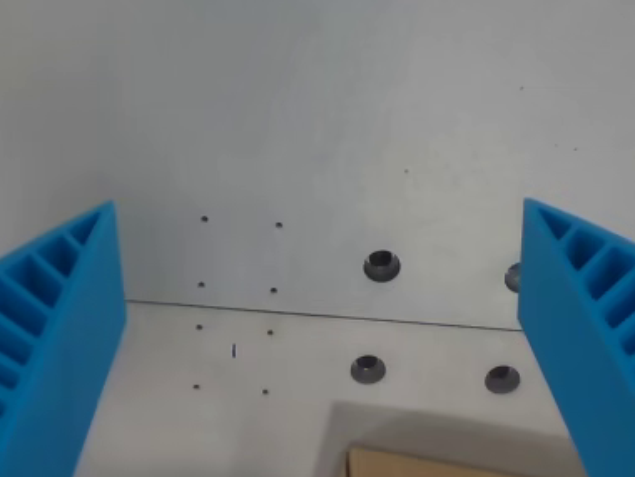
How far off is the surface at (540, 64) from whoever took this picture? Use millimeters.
The surface at (540, 64) sits about 453 mm away.
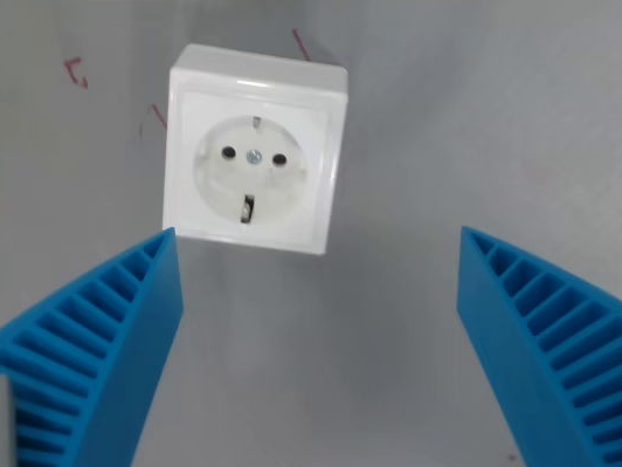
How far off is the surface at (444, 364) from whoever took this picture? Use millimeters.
The surface at (444, 364) sits about 338 mm away.
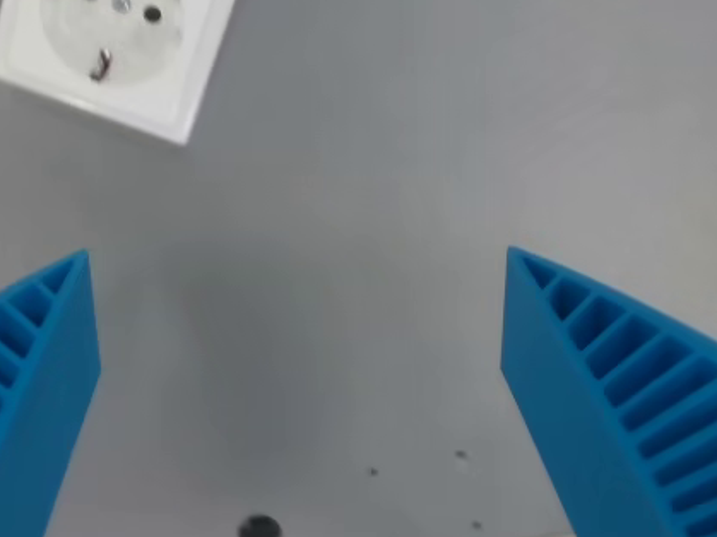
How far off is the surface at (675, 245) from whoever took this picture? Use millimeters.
The surface at (675, 245) sits about 386 mm away.
